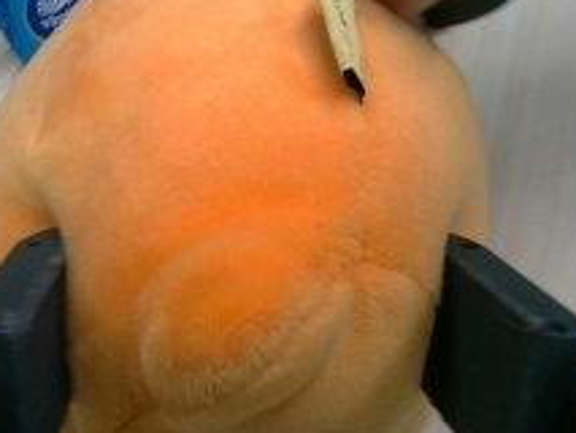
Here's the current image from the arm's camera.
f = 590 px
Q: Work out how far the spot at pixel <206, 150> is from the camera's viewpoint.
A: 75 mm
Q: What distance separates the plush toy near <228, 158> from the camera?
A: 75 mm
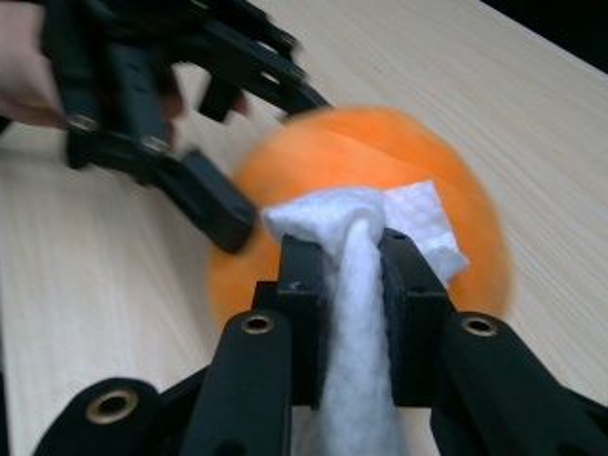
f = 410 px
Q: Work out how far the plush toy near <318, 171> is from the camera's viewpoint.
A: 125 mm
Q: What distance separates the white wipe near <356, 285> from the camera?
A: 85 mm
